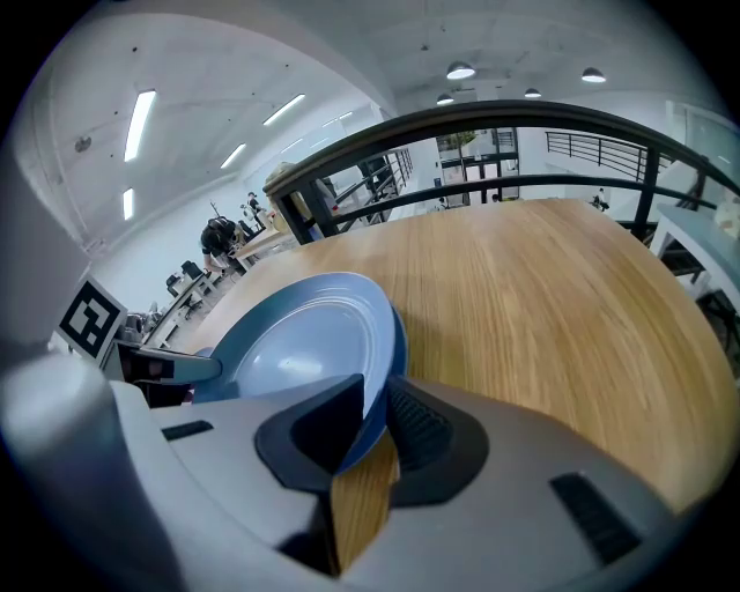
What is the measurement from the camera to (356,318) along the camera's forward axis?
17.2 centimetres

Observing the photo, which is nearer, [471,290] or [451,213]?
[471,290]

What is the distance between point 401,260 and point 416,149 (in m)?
6.447

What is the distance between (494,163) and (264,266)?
286.26 inches

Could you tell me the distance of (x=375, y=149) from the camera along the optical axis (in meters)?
0.419

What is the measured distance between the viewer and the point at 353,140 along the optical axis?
1.329ft

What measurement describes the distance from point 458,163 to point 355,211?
21.222 feet

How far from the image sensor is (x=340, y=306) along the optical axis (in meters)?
0.192

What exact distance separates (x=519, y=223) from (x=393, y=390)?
1.236ft

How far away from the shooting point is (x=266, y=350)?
7.61 inches

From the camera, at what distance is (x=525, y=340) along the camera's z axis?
0.137m

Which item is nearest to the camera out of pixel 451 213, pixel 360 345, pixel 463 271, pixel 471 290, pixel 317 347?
pixel 360 345

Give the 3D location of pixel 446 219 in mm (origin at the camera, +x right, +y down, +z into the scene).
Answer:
(162, -169, 370)

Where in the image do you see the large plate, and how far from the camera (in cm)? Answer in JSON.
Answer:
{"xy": [308, 340], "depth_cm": 18.5}

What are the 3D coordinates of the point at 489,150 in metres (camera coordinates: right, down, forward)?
(3.719, -4.654, 4.189)

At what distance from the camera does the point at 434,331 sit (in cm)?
18.5

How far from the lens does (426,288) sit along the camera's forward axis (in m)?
0.237

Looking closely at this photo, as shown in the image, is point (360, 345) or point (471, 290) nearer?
point (360, 345)
